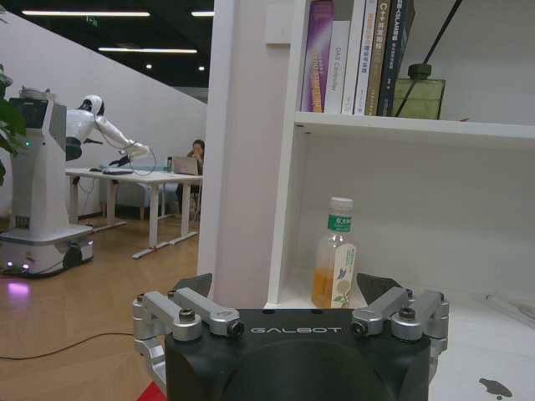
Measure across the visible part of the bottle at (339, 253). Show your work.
Real span ≈ 6.9 cm
Edges: (317, 251), (356, 255)
Apparent span = √((356 - 317)² + (255 - 251)²) = 39 px
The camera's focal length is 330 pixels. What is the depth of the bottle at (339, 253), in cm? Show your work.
Distance = focal length × real span / apparent span = 330 × 6.9 / 39 = 58.4 cm
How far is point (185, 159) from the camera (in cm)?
438.6
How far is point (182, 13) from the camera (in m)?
5.78
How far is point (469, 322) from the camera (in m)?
0.59
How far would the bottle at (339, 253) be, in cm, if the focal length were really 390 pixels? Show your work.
Distance = focal length × real span / apparent span = 390 × 6.9 / 39 = 69.0 cm
